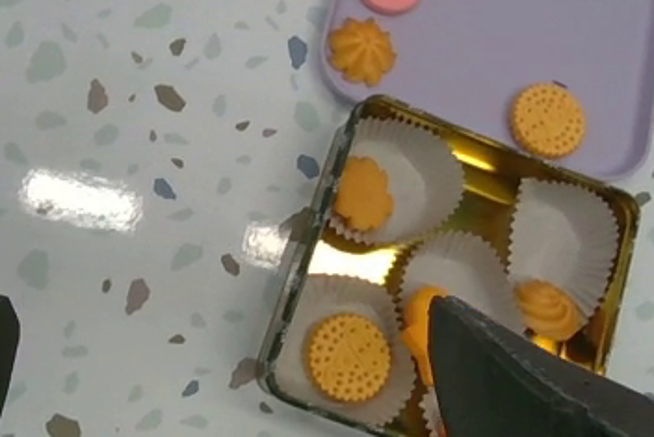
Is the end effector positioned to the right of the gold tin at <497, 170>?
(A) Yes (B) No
B
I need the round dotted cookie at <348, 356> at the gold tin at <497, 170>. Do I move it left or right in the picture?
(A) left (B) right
B
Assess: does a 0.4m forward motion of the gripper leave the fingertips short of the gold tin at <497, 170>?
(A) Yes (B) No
B
